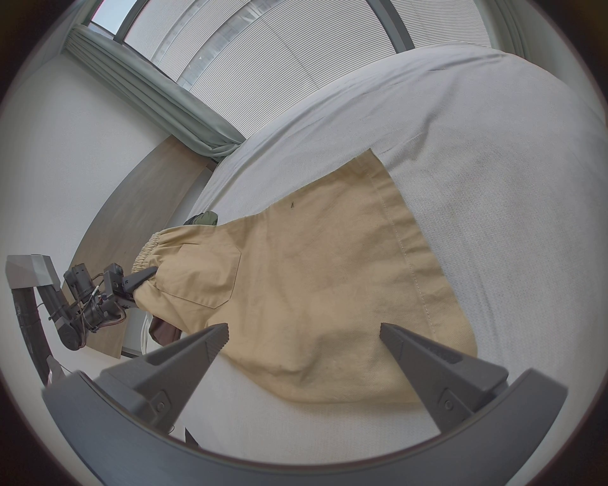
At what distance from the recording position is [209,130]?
37.60 inches

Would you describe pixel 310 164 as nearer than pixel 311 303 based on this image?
No

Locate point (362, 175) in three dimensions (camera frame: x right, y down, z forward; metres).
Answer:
(0.071, -0.082, 0.183)

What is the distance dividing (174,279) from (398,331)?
29.8 centimetres

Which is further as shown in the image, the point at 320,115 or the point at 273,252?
the point at 320,115

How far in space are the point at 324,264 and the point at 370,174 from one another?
0.388ft

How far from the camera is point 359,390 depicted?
0.291ft

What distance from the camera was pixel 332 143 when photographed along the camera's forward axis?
0.288 meters

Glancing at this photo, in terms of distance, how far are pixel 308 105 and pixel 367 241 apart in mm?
774

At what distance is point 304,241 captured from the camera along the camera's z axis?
0.202m

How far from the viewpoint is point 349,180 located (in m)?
0.195

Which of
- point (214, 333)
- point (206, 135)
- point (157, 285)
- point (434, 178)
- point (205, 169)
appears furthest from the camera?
point (205, 169)

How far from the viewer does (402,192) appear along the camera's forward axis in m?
0.155

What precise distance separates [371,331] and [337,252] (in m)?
0.085

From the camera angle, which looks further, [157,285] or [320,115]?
[320,115]

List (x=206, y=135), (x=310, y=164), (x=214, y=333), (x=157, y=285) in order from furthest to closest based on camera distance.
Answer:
1. (x=206, y=135)
2. (x=310, y=164)
3. (x=157, y=285)
4. (x=214, y=333)

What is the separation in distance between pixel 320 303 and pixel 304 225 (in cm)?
10.5

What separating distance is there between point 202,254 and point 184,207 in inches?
38.39

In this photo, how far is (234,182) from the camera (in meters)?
0.560

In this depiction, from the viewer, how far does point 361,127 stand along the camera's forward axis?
0.258m

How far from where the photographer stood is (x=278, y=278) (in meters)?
0.198

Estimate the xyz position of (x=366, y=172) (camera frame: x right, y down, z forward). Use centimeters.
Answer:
(7.5, -8.4, 17.9)

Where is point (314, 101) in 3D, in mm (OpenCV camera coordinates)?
(52, -645, 599)
